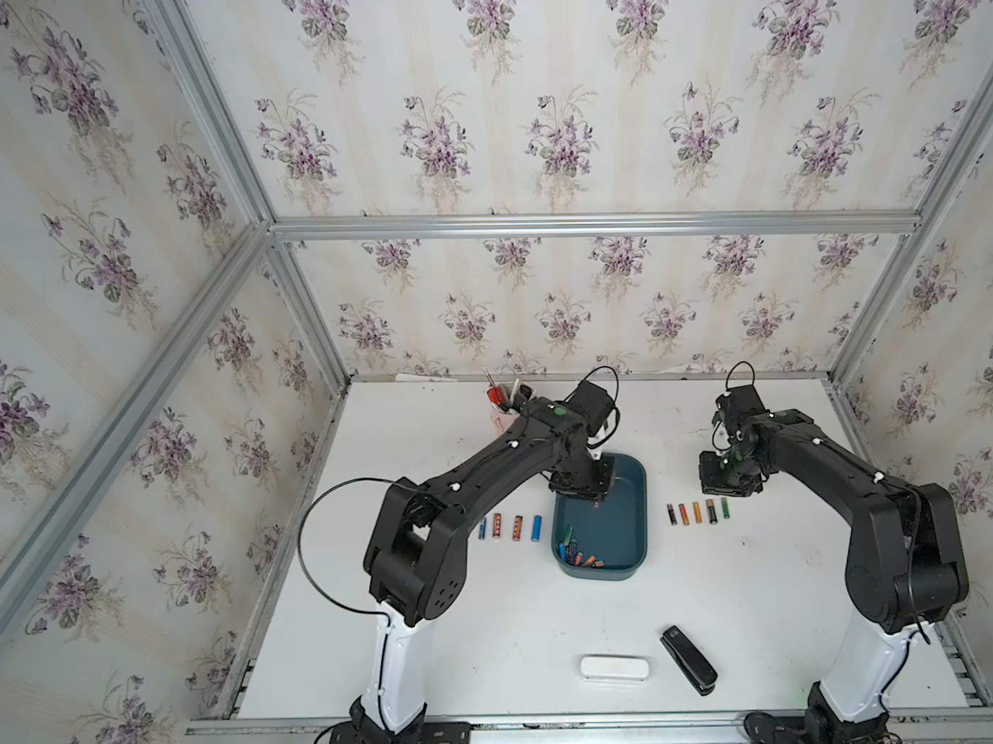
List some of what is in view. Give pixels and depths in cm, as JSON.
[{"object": "white eraser case", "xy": [589, 667], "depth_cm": 79.8}, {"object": "black stapler", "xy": [698, 670], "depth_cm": 78.6}]
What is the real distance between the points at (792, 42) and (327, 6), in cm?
67.6
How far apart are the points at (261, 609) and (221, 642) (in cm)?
8.8
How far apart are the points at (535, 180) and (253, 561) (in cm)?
85.1
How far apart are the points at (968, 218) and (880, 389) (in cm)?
36.8
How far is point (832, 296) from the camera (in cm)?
111.5
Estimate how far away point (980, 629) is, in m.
0.880
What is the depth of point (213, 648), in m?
0.833
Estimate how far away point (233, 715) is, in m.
0.799
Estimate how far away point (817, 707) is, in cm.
67.5
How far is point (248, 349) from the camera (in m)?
0.935
